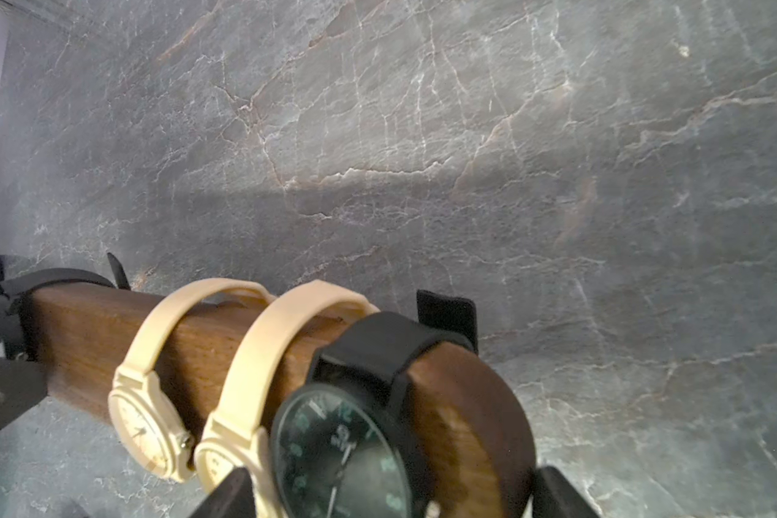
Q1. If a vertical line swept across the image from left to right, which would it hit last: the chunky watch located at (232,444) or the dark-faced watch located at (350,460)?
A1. the dark-faced watch

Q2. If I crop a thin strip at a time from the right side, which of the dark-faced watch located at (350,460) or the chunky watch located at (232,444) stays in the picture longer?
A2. the chunky watch

